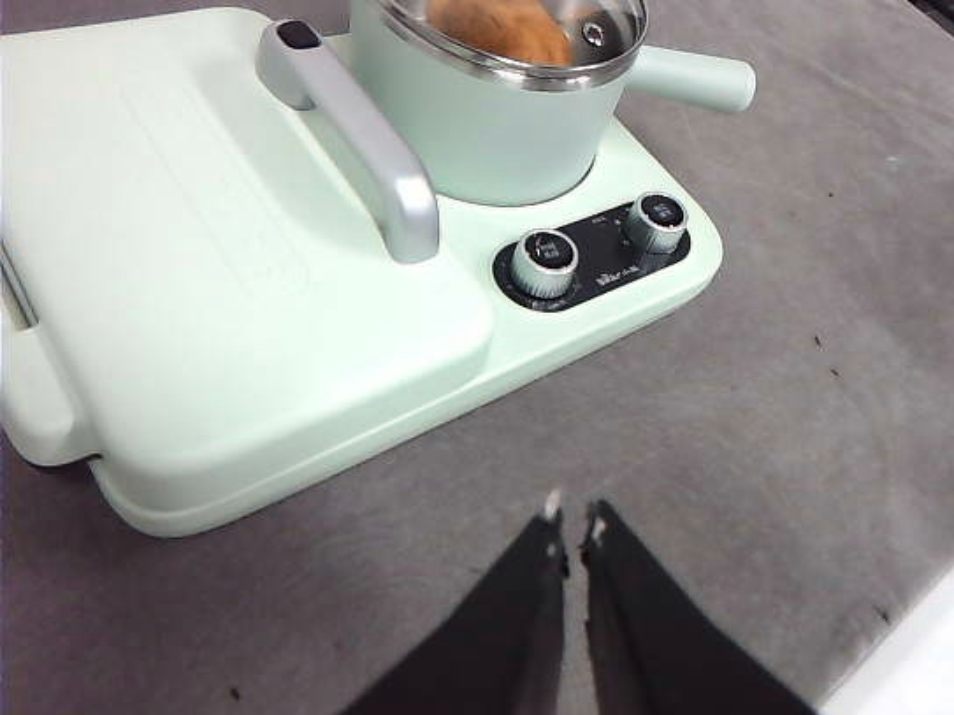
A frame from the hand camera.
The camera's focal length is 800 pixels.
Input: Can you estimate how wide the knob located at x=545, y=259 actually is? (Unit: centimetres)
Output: 3.4 cm.
